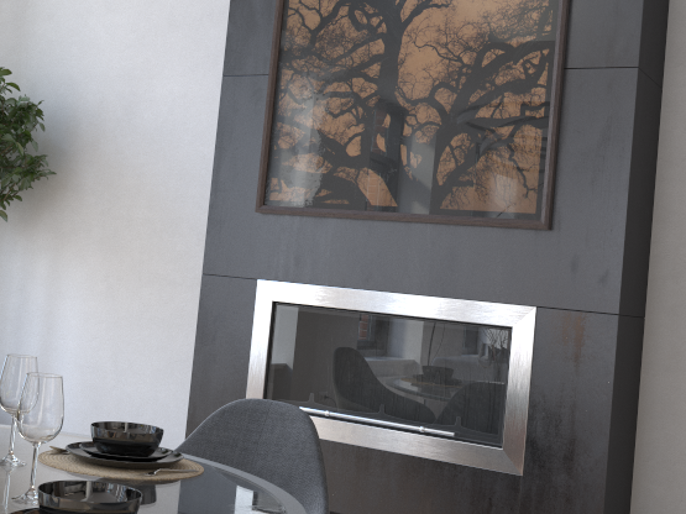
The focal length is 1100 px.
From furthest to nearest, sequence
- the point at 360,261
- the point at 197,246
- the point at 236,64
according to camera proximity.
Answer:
the point at 197,246
the point at 236,64
the point at 360,261

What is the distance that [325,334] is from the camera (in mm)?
3730

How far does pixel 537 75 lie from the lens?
135 inches

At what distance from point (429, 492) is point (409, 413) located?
9.9 inches

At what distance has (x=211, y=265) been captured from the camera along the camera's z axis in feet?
13.0

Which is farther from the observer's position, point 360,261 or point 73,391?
point 73,391

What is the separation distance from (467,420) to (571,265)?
0.58 meters

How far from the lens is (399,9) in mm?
3656

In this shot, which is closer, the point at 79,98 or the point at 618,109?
the point at 618,109

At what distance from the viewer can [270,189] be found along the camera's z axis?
385cm

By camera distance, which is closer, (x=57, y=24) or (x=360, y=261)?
(x=360, y=261)

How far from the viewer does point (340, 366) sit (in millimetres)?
3697

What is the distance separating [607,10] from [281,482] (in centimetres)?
173

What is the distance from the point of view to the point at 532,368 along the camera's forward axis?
3377 mm

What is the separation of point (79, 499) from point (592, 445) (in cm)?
192

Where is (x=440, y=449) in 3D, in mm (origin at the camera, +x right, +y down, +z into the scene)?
(303, 601, 3493)

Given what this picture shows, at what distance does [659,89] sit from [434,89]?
0.71 meters

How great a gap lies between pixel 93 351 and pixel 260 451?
2.00 m

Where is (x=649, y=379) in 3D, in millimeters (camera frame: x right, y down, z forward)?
(957, 384, 3530)

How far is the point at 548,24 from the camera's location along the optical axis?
341cm

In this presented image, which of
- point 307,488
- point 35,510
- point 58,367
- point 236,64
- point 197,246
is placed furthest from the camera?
point 58,367

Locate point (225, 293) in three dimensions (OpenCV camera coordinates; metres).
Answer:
(-0.42, 0.13, 3.92)

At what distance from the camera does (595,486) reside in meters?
3.27
